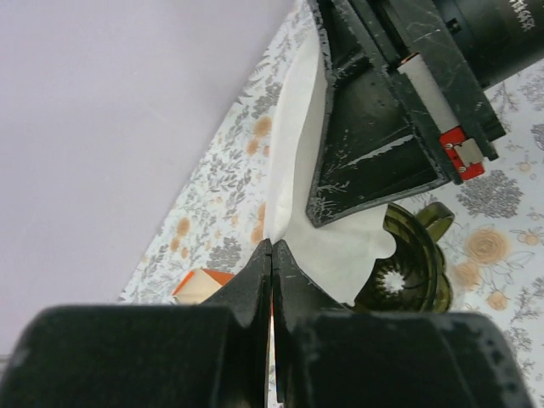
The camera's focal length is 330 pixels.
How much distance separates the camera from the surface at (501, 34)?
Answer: Roughly 10.8 centimeters from the viewpoint.
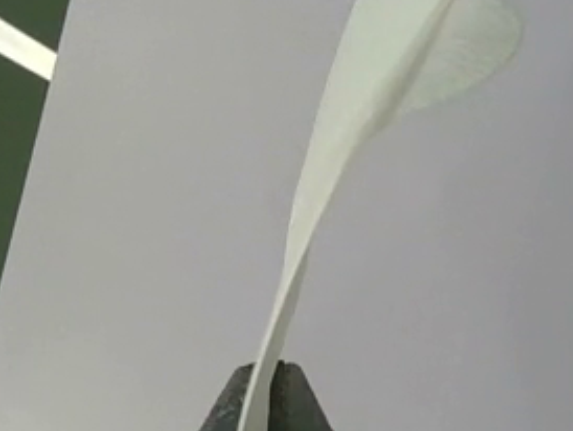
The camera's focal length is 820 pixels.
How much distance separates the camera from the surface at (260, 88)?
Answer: Roughly 76.4 centimeters from the viewpoint.
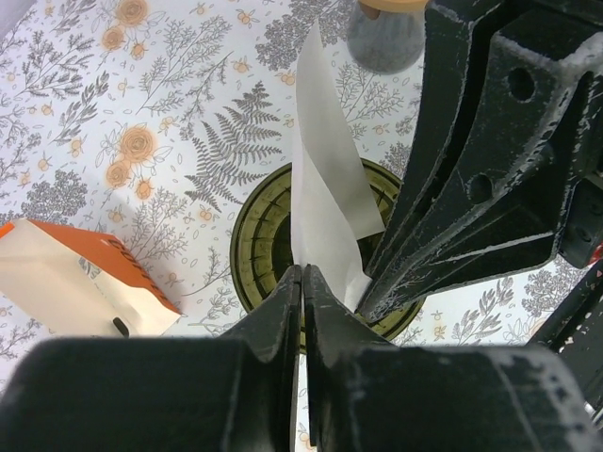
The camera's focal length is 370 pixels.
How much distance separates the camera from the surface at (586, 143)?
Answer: Roughly 9.6 centimeters from the viewpoint.
